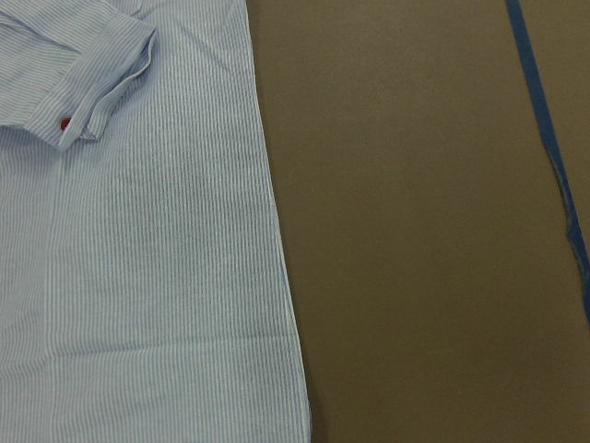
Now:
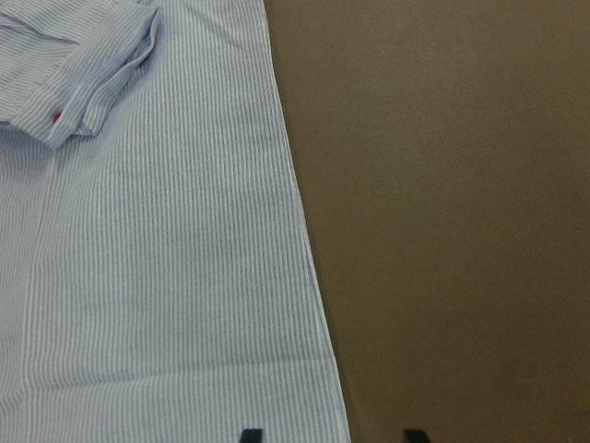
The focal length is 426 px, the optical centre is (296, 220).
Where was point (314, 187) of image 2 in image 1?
[288, 201]
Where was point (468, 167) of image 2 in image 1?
[406, 194]
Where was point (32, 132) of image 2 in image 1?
[43, 136]
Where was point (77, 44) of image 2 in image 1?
[79, 53]
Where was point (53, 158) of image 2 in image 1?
[59, 158]
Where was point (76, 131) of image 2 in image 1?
[81, 135]
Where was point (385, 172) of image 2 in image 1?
[344, 192]
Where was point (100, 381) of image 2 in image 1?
[113, 350]
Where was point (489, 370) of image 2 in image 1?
[408, 347]
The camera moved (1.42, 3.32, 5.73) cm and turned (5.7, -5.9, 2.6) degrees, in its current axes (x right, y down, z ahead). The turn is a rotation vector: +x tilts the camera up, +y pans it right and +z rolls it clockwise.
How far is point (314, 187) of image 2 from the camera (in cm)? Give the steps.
Same point in image 1: (288, 201)
Lens distortion: small
Without the rotation = (288, 201) rotated by (-5.7, 5.9, -2.6) degrees = (332, 243)
Shift in y = 243 − 187 = 56 px
Pixels from centre = 243 − 220 = 23 px
Depth = (focal length × move down − pixels from centre × move ahead) / shift = (426 × 3.32 − 23 × 5.73) / 56 = (1414.32 − 131.79) / 56 = 1282.53 / 56 = 22.9 cm
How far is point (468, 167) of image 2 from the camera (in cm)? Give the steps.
Same point in image 1: (406, 194)
Lens distortion: small
Without the rotation = (406, 194) rotated by (-5.7, 5.9, -2.6) degrees = (454, 230)
Shift in y = 230 − 167 = 63 px
Pixels from centre = 230 − 220 = 10 px
Depth = (focal length × move down − pixels from centre × move ahead) / shift = (426 × 3.32 − 10 × 5.73) / 63 = (1414.32 − 57.3) / 63 = 1357.02 / 63 = 21.5 cm
